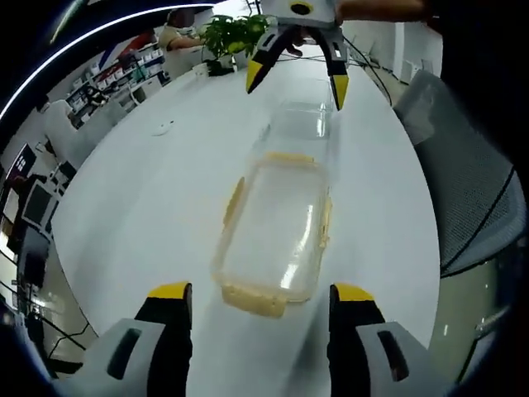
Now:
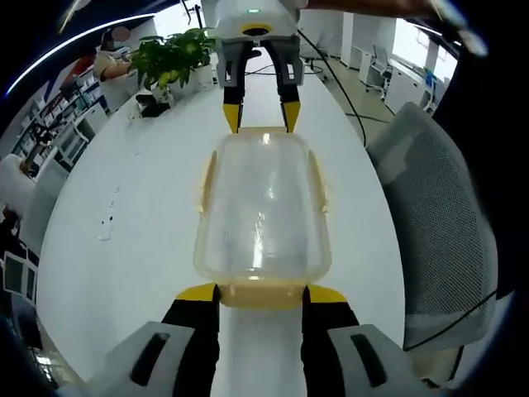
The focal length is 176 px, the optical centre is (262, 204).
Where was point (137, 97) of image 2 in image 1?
[204, 61]
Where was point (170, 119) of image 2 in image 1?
[234, 76]
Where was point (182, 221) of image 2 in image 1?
[237, 117]
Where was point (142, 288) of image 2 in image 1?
[183, 155]
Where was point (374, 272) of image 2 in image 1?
[397, 169]
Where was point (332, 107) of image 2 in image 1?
[369, 83]
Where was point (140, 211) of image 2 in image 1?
[201, 116]
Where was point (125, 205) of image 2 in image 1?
[187, 115]
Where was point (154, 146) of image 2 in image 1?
[219, 88]
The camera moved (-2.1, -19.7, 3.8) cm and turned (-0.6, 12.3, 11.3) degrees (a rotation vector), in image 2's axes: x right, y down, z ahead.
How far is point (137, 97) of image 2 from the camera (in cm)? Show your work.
Same point in image 1: (204, 61)
Lens distortion: too large to triangulate
Depth by eye ≈ 51.9 cm
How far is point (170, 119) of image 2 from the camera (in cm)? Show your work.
Same point in image 1: (234, 76)
Lens distortion: too large to triangulate
Depth by eye ≈ 47.3 cm
